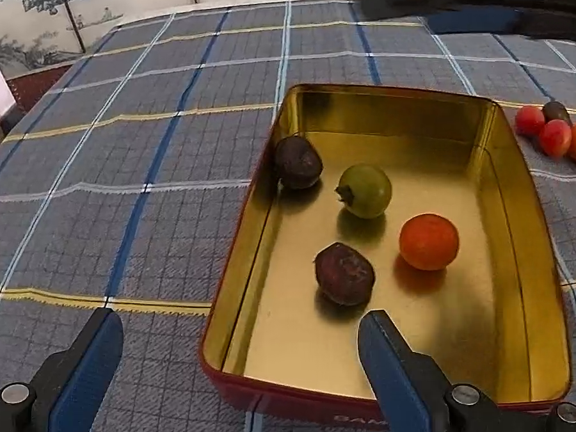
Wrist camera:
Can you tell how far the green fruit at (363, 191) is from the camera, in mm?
The camera is 241 mm from the green fruit at (363, 191).

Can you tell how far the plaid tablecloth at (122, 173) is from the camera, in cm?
It's about 34.1 cm away.

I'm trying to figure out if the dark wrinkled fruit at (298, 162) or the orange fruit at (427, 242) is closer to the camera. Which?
That's the orange fruit.

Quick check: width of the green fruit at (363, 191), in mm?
My estimate is 36 mm.

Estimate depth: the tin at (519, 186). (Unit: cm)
About 21.4 cm from the camera.

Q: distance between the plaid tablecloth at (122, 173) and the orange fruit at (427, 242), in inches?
Around 10.1 in.

